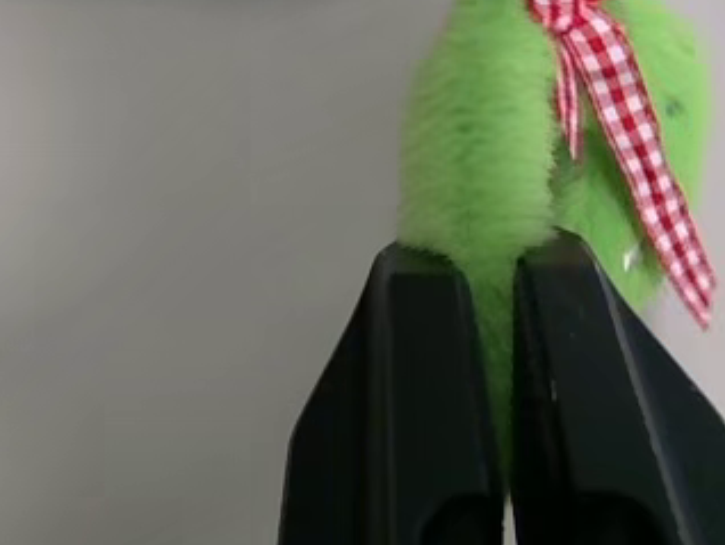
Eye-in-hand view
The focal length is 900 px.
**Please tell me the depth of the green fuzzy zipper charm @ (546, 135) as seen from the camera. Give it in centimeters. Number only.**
9.5

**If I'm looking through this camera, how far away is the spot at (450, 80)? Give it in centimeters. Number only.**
9.6

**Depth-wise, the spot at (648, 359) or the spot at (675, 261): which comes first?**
spot at (648, 359)

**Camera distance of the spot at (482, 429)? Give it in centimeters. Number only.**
6.7

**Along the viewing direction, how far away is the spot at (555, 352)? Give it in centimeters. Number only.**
7.1

